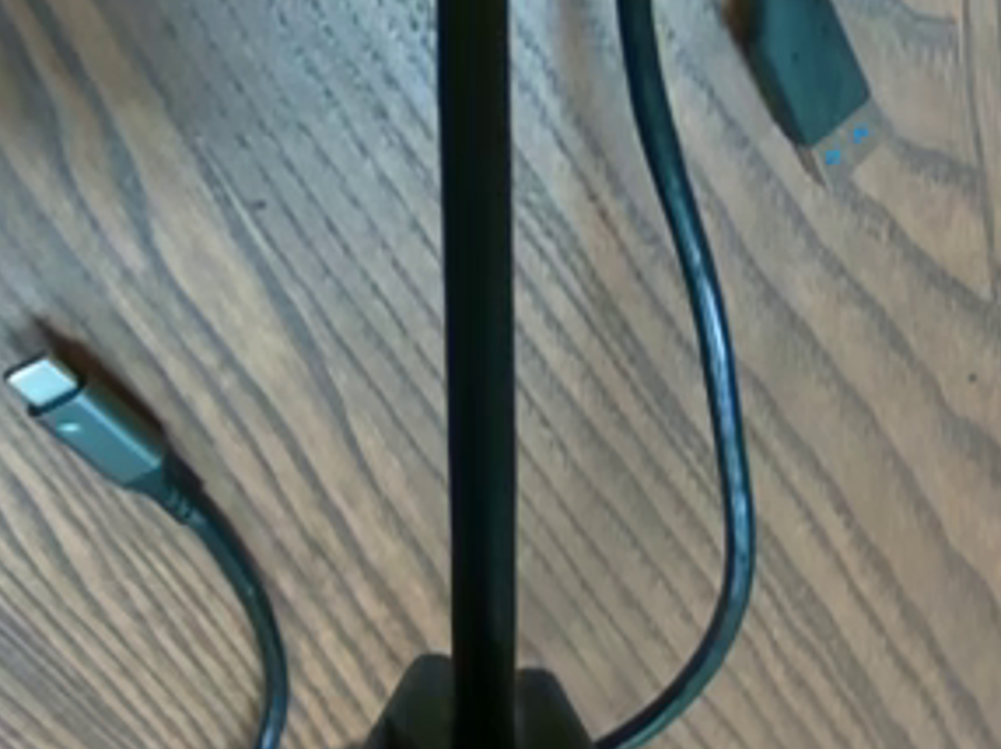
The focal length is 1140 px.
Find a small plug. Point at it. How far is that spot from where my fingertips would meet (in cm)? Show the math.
Where the fingertips would meet: at (489, 723), depth ≈ 9.5 cm
Small plug: at (803, 61), depth ≈ 18.3 cm
Ahead = object depth - fingertip depth = 18.3 - 9.5 = 8.8 cm
Right of the fingertips ≈ 5.0 cm
Down from the fingertips ≈ -7.6 cm
Total distance = √(ahead² + right² + down²) = √(8.8² + 5.0² + (-7.6)²) = 12.7 cm
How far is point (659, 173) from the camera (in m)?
0.19
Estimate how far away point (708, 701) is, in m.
0.27
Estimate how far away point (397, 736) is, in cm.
7.7
